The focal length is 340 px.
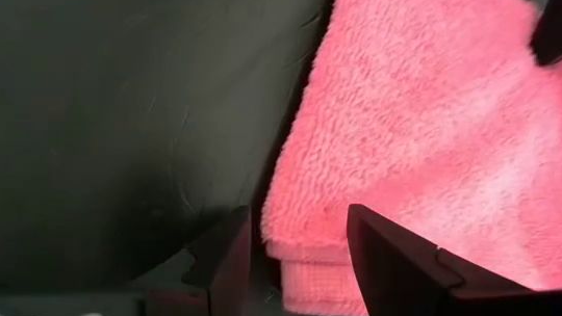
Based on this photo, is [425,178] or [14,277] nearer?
[14,277]

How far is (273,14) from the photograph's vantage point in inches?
5.41

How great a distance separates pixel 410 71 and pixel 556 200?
102 mm

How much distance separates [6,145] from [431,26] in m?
0.169

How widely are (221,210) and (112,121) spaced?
0.162 ft

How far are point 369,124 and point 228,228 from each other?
0.255ft

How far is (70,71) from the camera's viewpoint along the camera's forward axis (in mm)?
111

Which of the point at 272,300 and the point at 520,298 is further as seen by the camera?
the point at 272,300

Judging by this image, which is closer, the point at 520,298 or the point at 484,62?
the point at 520,298

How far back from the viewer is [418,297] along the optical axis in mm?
66

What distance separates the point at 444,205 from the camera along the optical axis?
0.469 feet

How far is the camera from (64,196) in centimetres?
10.7

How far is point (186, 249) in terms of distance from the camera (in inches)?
2.80

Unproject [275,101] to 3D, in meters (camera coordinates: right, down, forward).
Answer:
(-0.002, -0.023, 0.135)

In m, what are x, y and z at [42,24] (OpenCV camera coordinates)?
(-0.081, -0.045, 0.109)

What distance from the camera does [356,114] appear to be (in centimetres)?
13.4

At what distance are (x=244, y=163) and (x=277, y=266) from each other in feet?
0.136

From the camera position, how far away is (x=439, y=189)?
0.470 ft

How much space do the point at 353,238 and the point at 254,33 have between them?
0.087 m

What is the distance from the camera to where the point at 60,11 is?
111 mm

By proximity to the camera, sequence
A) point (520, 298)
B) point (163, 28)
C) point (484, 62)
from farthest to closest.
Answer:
point (484, 62) → point (163, 28) → point (520, 298)

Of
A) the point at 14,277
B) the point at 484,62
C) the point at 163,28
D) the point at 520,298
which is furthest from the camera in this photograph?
the point at 484,62

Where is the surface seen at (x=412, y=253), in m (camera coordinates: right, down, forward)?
(0.028, 0.020, 0.071)
